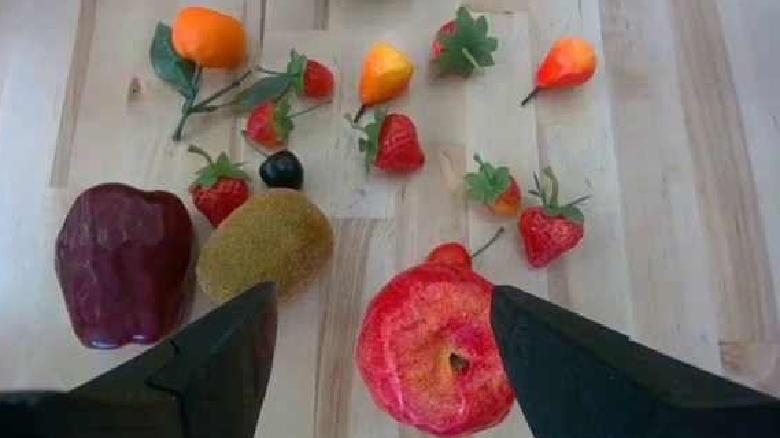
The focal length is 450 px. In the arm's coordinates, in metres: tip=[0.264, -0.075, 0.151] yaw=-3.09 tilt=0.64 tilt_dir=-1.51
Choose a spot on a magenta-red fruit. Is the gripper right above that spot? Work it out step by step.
Magenta-red fruit: pixel (435, 344)
Going straight down, the gripper lands at: (370, 327)
Offset right in the picture ≈ 0.027 m
Offset up in the picture ≈ -0.007 m
Picture right, in the arm's axes = (cos(yaw), sin(yaw)) = (cos(-3.09), sin(-3.09)) = (-0.999, -0.052)
Picture up, in the arm's axes = (-sin(yaw), cos(yaw)) = (0.052, -0.999)
Move = offset right × picture right + offset up × picture up = 0.027 × (-0.999, -0.052) + (-0.007) × (0.052, -0.999) = (-0.027, 0.006) m
New position = tip + move = (0.264, -0.075) + (-0.027, 0.006) = (0.237, -0.069) m
Distance to move = √((-0.027)² + 0.006²) = 0.028 m
Lined up (within 0.02 m)? 0.028 ≥ 0.02, so no
